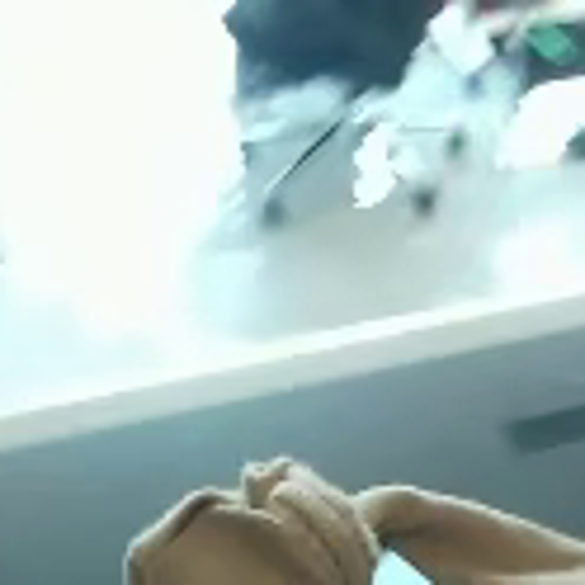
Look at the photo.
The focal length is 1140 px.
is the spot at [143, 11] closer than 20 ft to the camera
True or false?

true

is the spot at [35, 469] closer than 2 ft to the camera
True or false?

false

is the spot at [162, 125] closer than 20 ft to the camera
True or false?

true

